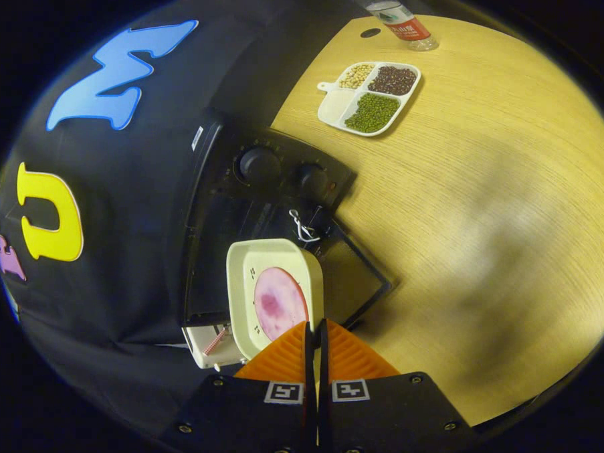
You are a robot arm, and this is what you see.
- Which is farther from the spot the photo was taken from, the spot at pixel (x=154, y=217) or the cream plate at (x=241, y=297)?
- the spot at pixel (x=154, y=217)
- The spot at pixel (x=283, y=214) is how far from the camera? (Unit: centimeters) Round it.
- 26 centimeters
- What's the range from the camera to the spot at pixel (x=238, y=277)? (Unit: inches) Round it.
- 9 inches
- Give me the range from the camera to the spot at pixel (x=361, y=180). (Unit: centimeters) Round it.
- 27 centimeters
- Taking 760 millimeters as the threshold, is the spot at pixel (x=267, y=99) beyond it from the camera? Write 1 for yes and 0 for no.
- 0
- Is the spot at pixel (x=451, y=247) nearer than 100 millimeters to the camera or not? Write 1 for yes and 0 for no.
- 0
